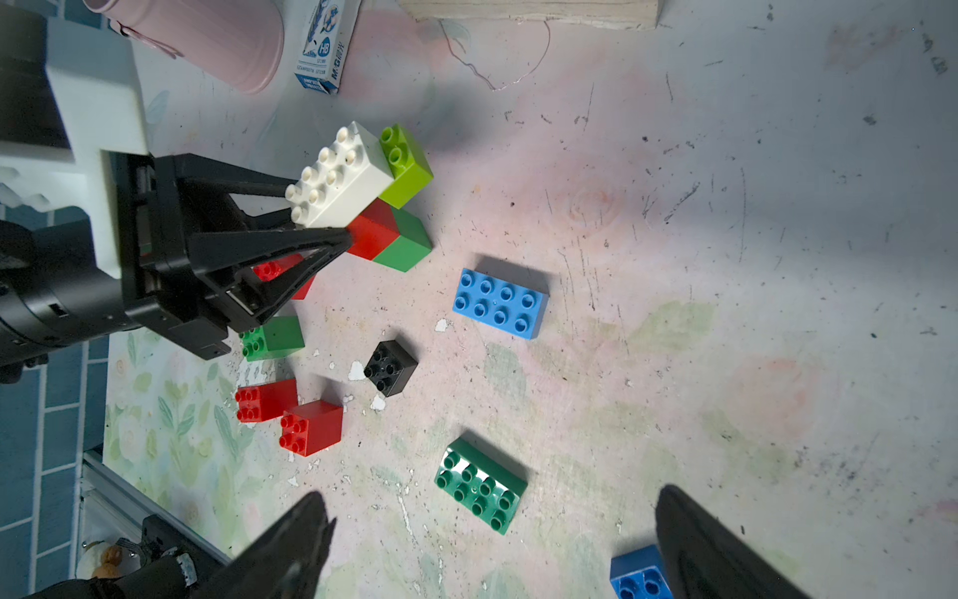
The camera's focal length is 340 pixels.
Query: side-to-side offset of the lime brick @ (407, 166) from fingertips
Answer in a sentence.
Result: To line the gripper up with the lime brick @ (407, 166), it needs to move 5 centimetres left.
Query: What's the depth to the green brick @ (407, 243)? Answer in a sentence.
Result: From the look of it, the green brick @ (407, 243) is 26 centimetres from the camera.
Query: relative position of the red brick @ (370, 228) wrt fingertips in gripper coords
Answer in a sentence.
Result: My fingers reach the red brick @ (370, 228) once I move 8 centimetres left, 3 centimetres up and 16 centimetres forward.
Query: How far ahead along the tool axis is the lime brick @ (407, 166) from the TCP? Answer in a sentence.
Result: Measured along the approach axis, the fingertips are short of the lime brick @ (407, 166) by 14 centimetres.
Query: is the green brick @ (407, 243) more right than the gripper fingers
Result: no
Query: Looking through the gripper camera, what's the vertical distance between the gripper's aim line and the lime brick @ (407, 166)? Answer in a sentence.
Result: In the tool frame, the up-or-down offset from the tool line to the lime brick @ (407, 166) is 7 centimetres up.
